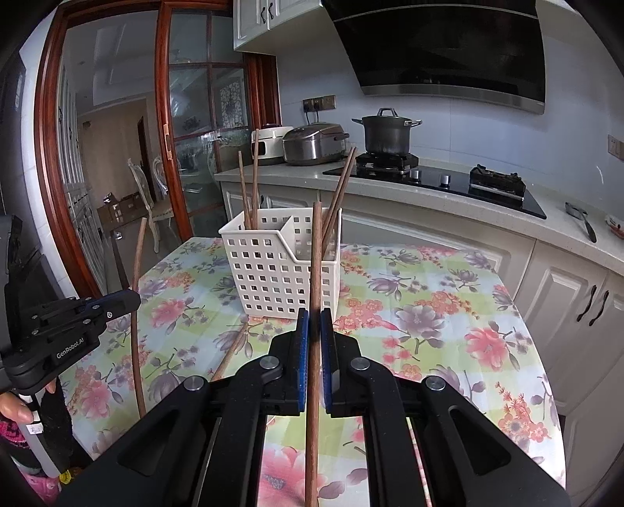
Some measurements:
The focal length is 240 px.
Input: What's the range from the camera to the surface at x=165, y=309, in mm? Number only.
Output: 381
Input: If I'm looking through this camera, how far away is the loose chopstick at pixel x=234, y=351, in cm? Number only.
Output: 30.3
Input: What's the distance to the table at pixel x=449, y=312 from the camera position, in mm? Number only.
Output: 336
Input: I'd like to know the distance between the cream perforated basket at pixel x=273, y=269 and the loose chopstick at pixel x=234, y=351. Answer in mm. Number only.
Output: 129
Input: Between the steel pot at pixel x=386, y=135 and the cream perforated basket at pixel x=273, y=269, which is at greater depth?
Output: steel pot
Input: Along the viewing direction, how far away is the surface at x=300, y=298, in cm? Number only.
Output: 32.4
